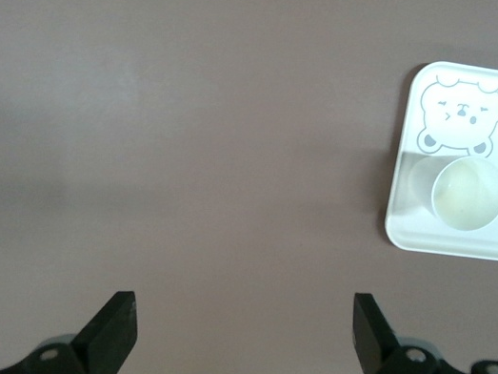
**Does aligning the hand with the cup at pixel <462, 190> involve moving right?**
yes

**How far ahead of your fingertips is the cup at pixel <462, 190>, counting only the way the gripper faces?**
roughly 26.6 cm

